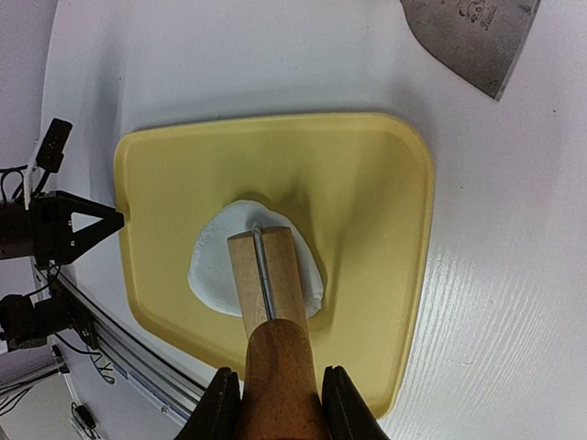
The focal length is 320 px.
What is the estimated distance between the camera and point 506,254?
0.147 m

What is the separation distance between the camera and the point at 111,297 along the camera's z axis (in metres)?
0.376

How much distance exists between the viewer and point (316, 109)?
18.9 cm

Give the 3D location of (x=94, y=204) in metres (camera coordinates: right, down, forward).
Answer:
(-0.196, -0.015, 0.280)

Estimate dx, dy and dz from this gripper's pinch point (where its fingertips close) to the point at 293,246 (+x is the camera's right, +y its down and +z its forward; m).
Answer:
(0.001, -0.036, 0.085)

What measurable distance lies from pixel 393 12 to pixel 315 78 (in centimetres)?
6.5

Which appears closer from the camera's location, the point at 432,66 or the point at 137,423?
the point at 432,66

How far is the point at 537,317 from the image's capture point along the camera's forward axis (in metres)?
0.140

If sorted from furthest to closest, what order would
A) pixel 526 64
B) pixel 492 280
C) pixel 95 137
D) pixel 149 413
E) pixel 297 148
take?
pixel 149 413, pixel 95 137, pixel 297 148, pixel 492 280, pixel 526 64

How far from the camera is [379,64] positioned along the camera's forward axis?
16.4 cm

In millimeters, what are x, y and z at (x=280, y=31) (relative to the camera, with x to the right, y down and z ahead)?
(-5, -129, 191)

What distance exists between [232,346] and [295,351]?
7.29 inches

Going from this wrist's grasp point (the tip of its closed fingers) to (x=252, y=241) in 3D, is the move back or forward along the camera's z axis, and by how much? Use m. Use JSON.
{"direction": "forward", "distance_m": 0.074}

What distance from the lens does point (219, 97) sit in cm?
22.5

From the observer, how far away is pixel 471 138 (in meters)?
0.147

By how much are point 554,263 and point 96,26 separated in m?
0.518

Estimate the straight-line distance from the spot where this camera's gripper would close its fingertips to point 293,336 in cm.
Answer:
1.8

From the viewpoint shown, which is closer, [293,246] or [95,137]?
[293,246]

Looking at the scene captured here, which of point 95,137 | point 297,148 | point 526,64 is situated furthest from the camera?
point 95,137

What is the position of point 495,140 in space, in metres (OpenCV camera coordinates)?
(0.111, -0.042, 0.140)

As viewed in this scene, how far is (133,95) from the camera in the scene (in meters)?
0.277

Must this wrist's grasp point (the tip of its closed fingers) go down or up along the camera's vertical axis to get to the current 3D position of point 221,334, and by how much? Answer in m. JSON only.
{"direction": "down", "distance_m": 0.051}

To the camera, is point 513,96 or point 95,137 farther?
point 95,137

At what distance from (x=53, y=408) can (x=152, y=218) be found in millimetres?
826

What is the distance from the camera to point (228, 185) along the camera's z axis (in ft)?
0.765

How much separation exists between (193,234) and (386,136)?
175 mm

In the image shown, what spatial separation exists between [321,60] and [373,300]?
156 mm
